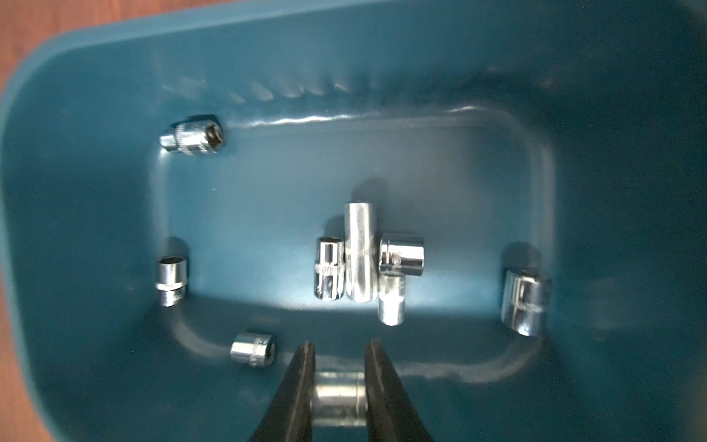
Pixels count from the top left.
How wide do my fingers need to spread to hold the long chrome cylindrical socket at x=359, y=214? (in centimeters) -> That'd be about 1.5cm.
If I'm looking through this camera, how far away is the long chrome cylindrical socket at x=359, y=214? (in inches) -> Looks like 4.8in.
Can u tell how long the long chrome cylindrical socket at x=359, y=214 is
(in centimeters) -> It measures roughly 4.8cm.
